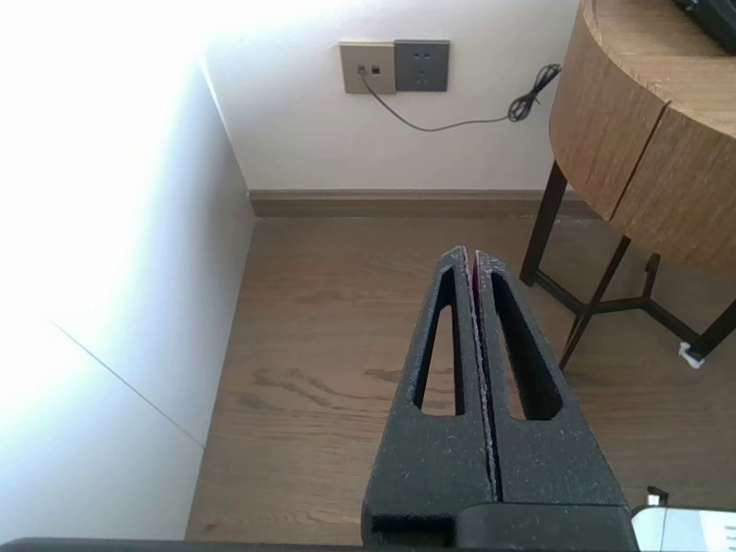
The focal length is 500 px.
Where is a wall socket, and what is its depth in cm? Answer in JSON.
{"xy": [362, 54], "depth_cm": 79.4}
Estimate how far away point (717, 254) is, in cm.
48.1
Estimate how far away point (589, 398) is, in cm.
87.3
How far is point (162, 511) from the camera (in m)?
0.685
